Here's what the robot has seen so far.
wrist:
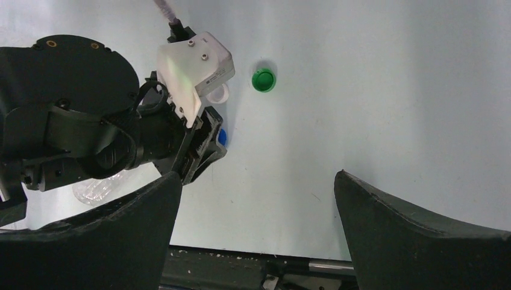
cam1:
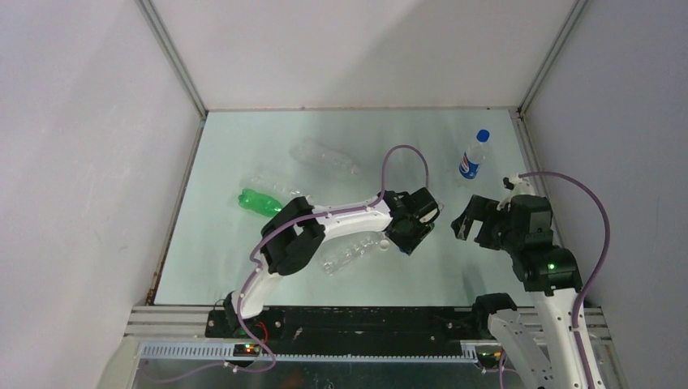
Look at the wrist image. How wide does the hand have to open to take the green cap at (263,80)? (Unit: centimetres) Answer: 3.1 cm.
